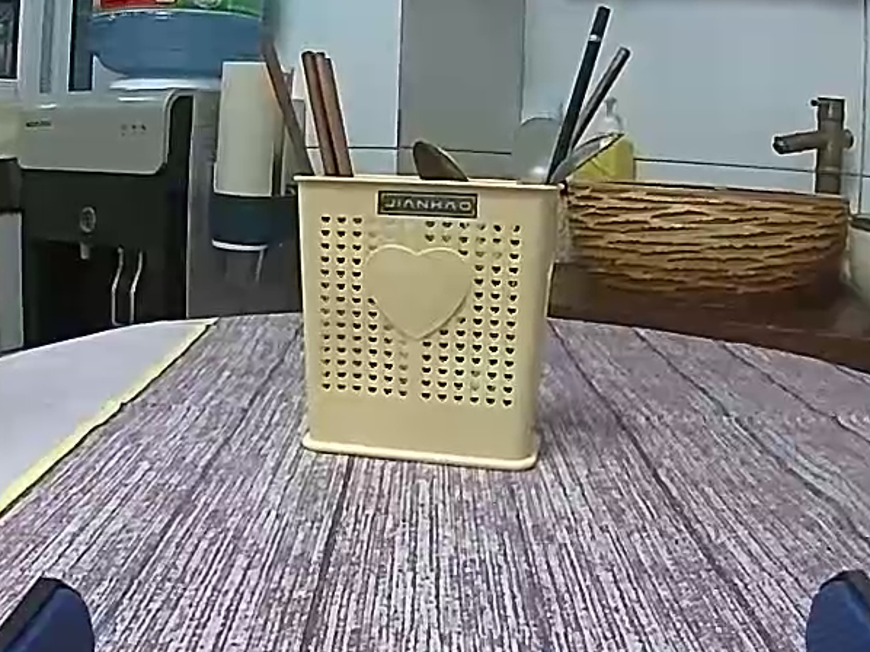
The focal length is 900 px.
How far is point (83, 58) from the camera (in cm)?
130.2
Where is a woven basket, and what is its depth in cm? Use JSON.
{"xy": [661, 237], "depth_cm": 103.6}
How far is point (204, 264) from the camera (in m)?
1.121
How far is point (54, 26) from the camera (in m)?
1.264
